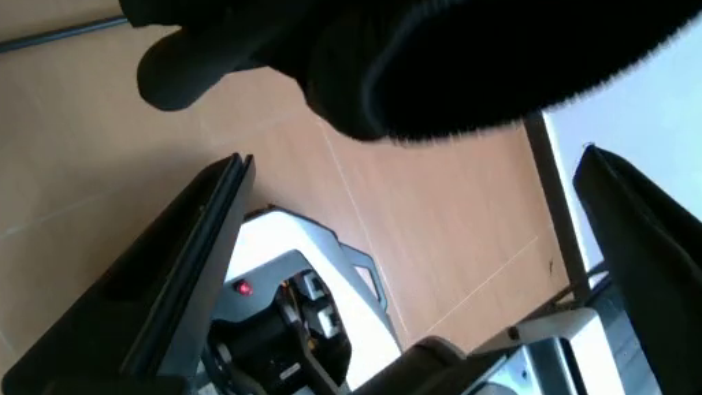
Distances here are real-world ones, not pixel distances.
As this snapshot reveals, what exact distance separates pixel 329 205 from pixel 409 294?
15.97 inches

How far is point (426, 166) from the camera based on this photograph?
56.70 inches

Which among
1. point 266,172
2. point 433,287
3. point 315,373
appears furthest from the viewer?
point 433,287

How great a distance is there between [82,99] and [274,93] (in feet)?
1.395

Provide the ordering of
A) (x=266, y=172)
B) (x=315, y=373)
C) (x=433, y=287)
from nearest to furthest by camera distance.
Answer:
1. (x=315, y=373)
2. (x=266, y=172)
3. (x=433, y=287)

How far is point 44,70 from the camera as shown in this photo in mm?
929

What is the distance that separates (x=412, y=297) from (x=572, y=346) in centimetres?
103.8

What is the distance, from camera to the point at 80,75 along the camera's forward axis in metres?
0.960

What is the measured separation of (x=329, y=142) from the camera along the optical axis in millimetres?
1257

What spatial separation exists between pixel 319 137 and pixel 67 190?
595mm

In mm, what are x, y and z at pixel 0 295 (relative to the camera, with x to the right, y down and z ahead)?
(-674, 190, 905)

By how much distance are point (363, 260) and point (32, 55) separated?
80.4 centimetres

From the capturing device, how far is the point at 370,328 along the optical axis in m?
1.035

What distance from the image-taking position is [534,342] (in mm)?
402

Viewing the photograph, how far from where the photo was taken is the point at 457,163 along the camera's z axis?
4.963 ft

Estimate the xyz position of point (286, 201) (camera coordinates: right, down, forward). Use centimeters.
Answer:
(-16.8, 0.9, 119.7)

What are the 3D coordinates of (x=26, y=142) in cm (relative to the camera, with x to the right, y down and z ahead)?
(-64.2, -10.9, 91.9)

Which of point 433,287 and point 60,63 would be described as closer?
point 60,63

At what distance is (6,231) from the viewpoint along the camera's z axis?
2.977ft

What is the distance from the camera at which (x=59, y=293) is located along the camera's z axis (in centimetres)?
95.1

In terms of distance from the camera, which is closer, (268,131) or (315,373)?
(315,373)

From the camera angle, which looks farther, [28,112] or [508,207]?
[508,207]

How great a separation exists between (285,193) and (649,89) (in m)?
1.166
